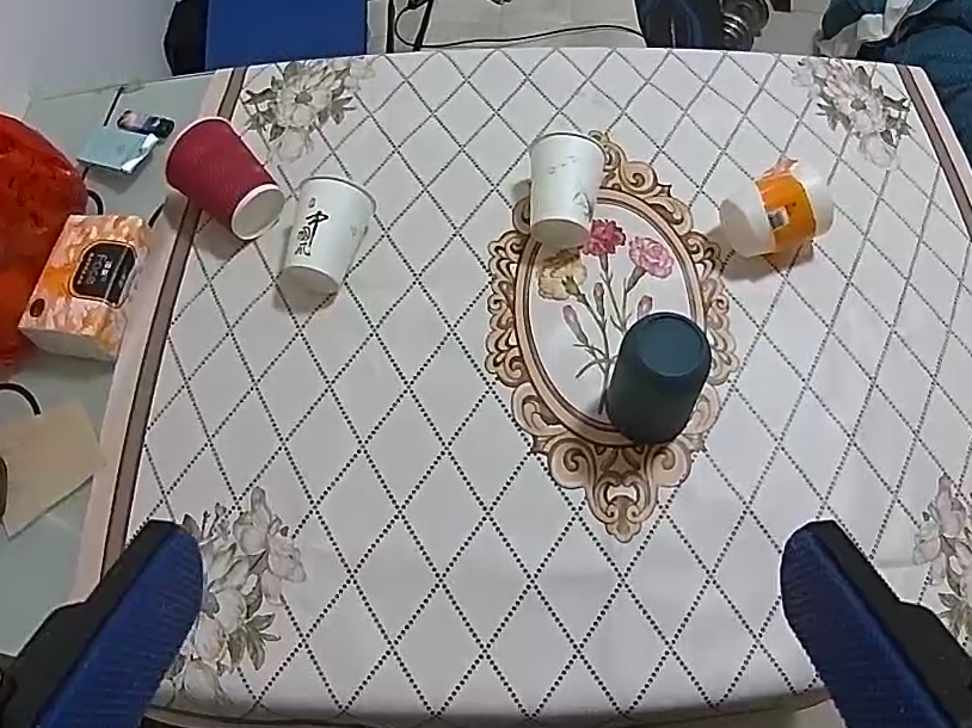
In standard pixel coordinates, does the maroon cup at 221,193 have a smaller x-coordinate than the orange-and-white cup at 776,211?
yes
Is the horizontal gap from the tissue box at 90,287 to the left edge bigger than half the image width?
no
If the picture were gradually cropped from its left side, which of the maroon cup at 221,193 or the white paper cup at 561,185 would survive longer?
the white paper cup
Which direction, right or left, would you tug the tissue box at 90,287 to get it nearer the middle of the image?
right
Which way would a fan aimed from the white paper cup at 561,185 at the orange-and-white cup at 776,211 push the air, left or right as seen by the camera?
right
